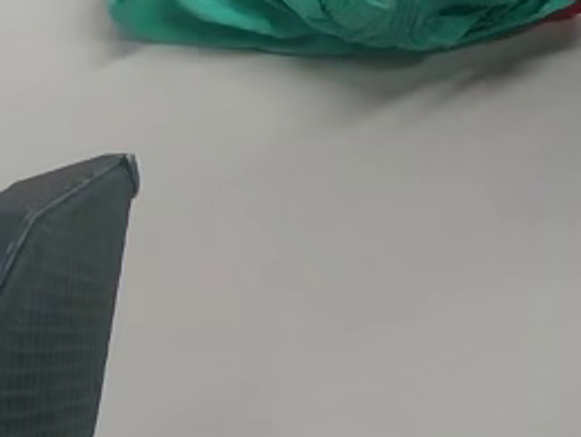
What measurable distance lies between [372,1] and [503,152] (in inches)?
3.13

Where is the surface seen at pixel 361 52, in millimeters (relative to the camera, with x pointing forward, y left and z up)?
(367, -30, 70)

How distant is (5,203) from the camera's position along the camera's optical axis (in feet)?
0.263

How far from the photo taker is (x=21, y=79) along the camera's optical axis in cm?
32.5

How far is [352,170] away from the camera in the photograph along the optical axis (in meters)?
0.305

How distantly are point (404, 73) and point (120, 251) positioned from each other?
27.3 centimetres

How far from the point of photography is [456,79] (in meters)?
0.359

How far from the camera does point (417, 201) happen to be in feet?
0.972

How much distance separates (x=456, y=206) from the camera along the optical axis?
0.977 ft

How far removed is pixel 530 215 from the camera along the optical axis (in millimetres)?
298

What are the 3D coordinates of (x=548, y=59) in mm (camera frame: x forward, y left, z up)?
(379, -113, 69)

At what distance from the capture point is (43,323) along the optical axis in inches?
2.95

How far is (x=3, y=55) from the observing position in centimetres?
33.5

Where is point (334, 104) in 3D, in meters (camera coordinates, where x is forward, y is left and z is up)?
(0.334, -0.017, 0.043)

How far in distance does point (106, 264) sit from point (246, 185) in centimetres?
20.0
